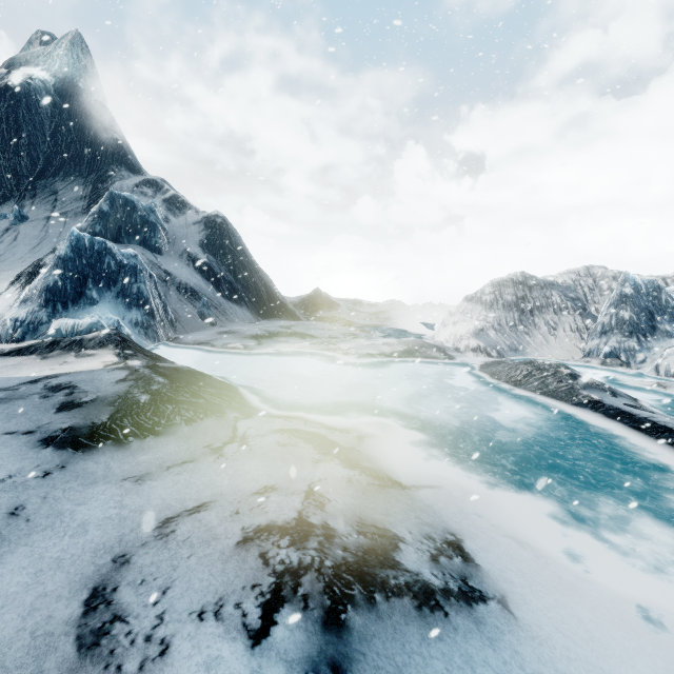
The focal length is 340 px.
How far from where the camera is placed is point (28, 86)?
35438mm

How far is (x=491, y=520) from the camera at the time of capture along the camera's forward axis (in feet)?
15.1

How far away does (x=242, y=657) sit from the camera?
7.68 feet

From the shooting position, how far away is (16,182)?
30.9 meters

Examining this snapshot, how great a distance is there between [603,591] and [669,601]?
2.27 feet

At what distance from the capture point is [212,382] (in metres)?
9.79

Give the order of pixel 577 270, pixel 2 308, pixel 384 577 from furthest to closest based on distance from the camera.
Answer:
pixel 577 270
pixel 2 308
pixel 384 577

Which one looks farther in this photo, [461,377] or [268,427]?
[461,377]

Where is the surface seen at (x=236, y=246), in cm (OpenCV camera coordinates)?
(-984, -881, 3297)

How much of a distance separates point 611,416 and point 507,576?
760cm

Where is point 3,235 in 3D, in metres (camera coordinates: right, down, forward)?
(-26.04, -7.94, 26.33)

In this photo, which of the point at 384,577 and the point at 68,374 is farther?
the point at 68,374

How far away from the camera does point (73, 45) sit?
4191 cm

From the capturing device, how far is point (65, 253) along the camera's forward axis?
18.3 meters

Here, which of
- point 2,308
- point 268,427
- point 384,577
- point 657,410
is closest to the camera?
point 384,577

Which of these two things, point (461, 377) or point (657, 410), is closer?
point (657, 410)

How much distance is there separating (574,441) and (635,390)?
7620 mm

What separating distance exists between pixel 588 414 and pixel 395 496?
7.57 m

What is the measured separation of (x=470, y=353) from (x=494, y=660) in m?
16.7

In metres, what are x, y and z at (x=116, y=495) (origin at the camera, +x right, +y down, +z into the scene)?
(-2.92, 2.09, 4.45)

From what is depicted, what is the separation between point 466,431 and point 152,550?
7.09m

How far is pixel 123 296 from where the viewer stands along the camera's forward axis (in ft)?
62.5

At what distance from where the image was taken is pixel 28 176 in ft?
104
